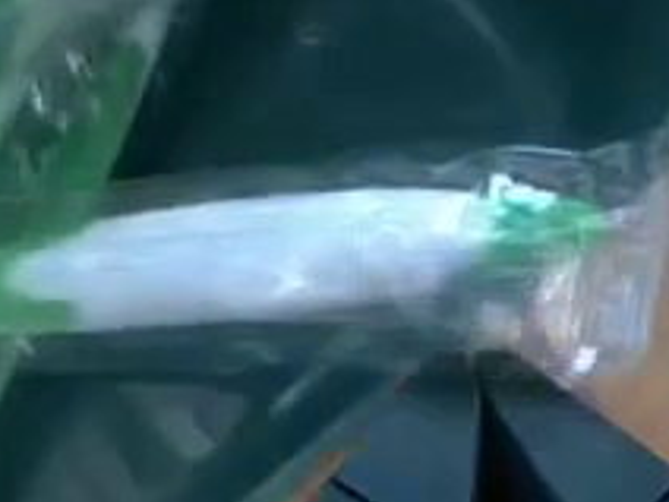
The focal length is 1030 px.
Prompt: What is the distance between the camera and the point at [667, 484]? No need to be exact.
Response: about 7 centimeters

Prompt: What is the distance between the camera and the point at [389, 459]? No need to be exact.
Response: about 8 centimeters

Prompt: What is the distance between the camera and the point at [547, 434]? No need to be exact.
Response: about 8 centimeters

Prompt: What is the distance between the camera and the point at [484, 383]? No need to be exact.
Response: about 9 centimeters

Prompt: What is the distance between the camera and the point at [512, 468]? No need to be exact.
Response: about 8 centimeters

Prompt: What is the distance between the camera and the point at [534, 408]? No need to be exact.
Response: about 9 centimeters

